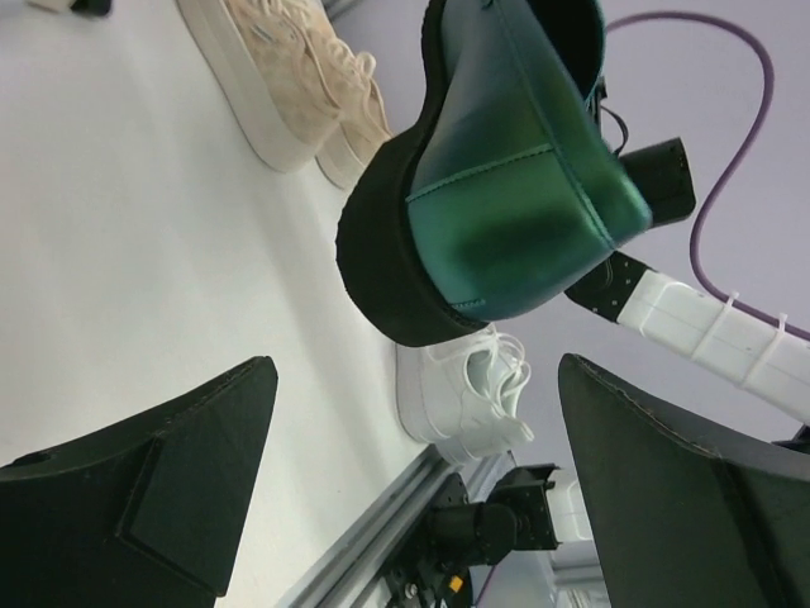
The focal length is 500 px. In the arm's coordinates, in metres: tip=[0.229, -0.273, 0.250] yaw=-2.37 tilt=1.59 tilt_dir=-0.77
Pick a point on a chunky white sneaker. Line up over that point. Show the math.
Chunky white sneaker: pixel (262, 57)
Where the gripper would land: (29, 512)
Gap right in the image ≈ -0.028 m (as if seen from straight overhead; perspective puts the point's pixel right of the landing spot)
Gap up in the image ≈ 0.408 m
Image right, in the arm's axes = (cos(yaw), sin(yaw)) = (cos(-2.37), sin(-2.37)) = (-0.717, -0.697)
Image up, in the arm's axes = (-sin(yaw), cos(yaw)) = (0.697, -0.717)
Move = gap right × image right + gap up × image up = -0.028 × (-0.717, -0.697) + 0.408 × (0.697, -0.717) = (0.304, -0.273) m
Goal = tip + move = (0.229, -0.273) + (0.304, -0.273) = (0.533, -0.546) m
Length of the move = √(0.304² + (-0.273)²) = 0.409 m
Lined up to begin with (within 0.02 m)? 0.409 ≥ 0.02, so no
